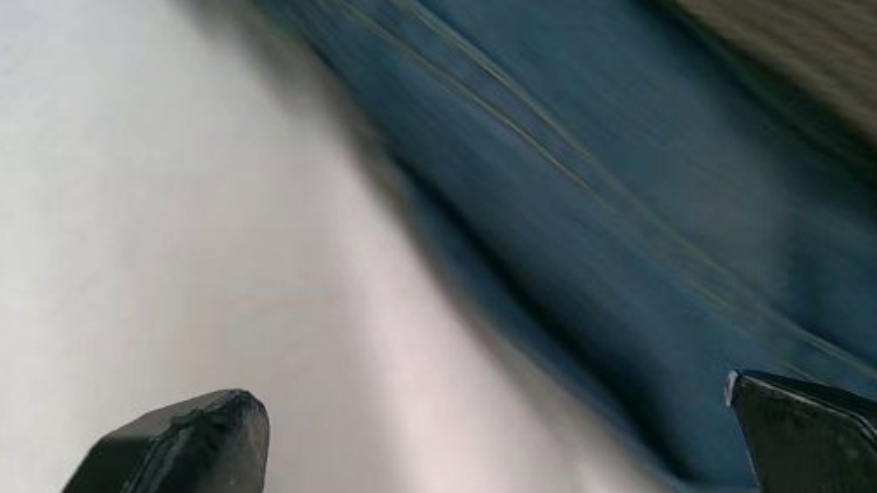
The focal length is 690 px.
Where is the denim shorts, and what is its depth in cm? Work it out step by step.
Position in the image: (645, 215)
Edge pixels: (497, 319), (735, 63)
Size in pixels = √((735 − 497)² + (319 − 63)²) = 350 px
Actual size ≈ 7.1 cm
Distance from the camera = focal length × actual size / size in pixels = 690 × 7.1 / 350 = 14.0 cm
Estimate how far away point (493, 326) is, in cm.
15.1
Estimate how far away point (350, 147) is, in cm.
15.9
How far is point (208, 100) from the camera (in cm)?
17.3
